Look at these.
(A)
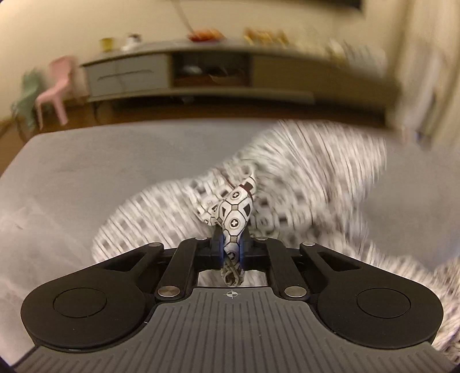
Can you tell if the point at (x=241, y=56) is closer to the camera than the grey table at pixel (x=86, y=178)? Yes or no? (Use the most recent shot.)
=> no
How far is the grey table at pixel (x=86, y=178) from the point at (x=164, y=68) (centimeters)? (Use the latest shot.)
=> roughly 110.2 cm
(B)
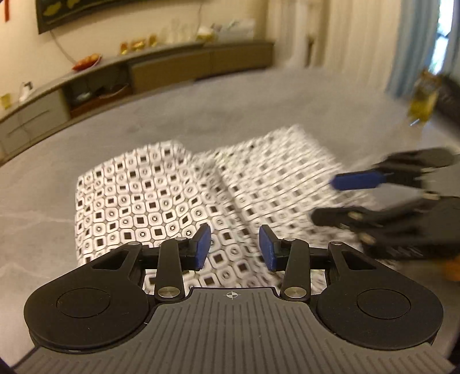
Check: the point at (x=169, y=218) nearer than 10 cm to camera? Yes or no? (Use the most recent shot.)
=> no
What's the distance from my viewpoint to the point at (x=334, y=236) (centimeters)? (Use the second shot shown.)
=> roughly 18.6 cm
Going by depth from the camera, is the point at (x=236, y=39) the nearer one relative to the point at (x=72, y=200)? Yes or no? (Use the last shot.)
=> no
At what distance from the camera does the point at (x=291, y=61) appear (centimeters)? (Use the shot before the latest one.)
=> roughly 111.8 cm
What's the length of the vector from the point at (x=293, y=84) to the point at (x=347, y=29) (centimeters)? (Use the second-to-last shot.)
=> roughly 76.2 cm
